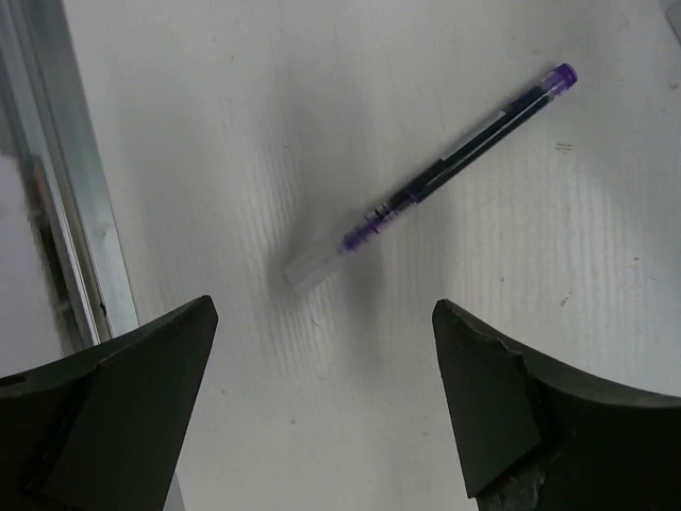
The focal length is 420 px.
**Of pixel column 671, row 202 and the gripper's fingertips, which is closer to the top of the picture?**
Pixel column 671, row 202.

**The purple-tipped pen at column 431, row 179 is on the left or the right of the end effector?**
Right.

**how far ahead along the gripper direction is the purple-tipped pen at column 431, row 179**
Approx. 54 millimetres.

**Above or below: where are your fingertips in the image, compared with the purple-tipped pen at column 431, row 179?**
Below.

